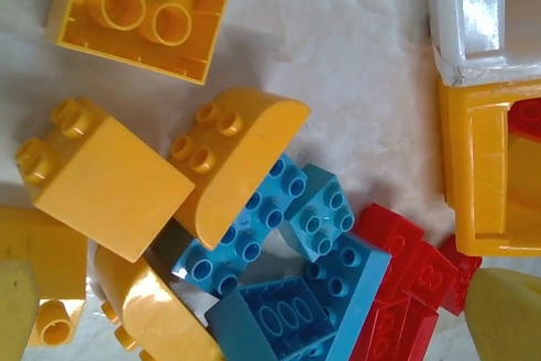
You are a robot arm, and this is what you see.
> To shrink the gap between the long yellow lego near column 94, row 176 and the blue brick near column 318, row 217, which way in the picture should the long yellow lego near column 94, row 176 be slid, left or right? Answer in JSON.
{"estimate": "right"}
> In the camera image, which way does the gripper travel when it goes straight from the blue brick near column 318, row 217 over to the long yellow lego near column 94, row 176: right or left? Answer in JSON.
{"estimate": "left"}
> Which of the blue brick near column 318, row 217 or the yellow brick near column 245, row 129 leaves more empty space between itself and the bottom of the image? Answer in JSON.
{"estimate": "the yellow brick"}
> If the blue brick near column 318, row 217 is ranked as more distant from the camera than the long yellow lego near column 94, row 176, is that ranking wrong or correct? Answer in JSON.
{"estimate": "correct"}
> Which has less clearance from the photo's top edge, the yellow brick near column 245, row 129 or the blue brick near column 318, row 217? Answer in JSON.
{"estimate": "the yellow brick"}
